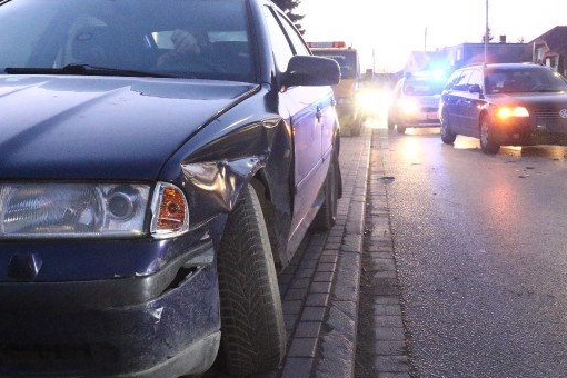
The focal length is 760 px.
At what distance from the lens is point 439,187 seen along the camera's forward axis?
9793mm

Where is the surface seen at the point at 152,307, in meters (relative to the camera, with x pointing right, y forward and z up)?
(-0.39, 2.30, -0.36)

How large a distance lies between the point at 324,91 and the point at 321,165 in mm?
902

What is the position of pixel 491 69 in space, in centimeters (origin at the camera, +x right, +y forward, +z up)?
(406, 1493, 233)

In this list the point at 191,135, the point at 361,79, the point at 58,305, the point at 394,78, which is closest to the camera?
the point at 58,305

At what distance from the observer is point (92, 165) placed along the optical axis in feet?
7.78

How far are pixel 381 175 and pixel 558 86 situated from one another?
205 inches

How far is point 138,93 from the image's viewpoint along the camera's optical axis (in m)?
3.15

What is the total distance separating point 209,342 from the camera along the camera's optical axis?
2.61 m

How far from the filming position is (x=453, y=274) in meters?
5.36

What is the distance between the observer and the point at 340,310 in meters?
4.16

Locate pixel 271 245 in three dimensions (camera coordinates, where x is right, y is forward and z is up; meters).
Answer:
(-0.05, 3.56, -0.26)

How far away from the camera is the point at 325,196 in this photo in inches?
242

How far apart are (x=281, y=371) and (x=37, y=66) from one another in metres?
1.95

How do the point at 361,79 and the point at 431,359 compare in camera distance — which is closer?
the point at 431,359

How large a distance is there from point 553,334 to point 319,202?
2163 millimetres

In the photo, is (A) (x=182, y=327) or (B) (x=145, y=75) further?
(B) (x=145, y=75)

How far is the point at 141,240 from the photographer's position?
2.33 metres

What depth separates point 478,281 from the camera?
5.14 metres

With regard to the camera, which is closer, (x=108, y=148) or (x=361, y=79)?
(x=108, y=148)

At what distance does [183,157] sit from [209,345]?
654 millimetres

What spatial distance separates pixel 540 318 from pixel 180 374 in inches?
101

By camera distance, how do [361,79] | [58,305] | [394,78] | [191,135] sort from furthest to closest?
1. [394,78]
2. [361,79]
3. [191,135]
4. [58,305]
